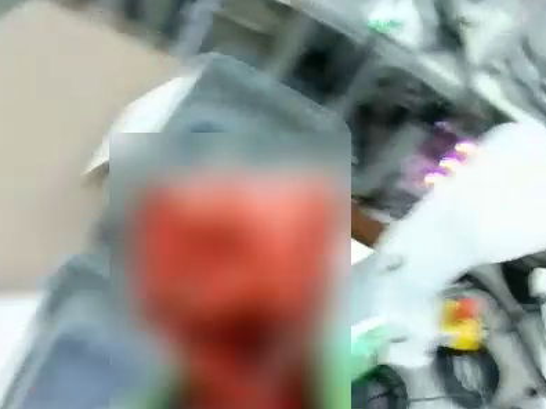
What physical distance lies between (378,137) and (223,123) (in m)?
1.403

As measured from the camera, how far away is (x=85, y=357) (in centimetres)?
44.1

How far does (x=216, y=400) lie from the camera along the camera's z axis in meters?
0.118

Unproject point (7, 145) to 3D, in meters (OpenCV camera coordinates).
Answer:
(-0.319, -0.079, 0.549)

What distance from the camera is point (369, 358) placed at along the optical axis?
70.2 cm

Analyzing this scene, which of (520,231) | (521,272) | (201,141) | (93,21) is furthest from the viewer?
(521,272)

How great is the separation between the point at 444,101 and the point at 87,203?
1543mm

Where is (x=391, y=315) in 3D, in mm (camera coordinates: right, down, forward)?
(180, 162, 722)

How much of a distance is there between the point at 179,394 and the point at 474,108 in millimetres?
1815

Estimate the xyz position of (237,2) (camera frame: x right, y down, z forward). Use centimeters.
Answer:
(-15.1, -97.3, 227.3)

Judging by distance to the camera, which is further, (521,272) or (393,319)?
(521,272)

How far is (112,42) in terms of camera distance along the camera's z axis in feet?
2.441

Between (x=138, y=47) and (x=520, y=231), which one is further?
(x=138, y=47)

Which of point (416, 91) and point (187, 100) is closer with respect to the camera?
point (187, 100)

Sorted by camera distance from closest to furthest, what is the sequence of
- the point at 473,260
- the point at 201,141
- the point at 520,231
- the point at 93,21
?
the point at 520,231, the point at 473,260, the point at 201,141, the point at 93,21

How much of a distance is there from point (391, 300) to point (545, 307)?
0.449 metres

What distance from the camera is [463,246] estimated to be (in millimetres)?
607

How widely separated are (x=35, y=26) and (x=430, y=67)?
1.350 metres

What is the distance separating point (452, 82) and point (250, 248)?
1.760 metres

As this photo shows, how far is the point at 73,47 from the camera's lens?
699mm

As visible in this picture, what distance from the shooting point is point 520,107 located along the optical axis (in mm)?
1776

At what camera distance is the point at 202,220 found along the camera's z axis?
107 millimetres

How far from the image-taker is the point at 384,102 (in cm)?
189.7
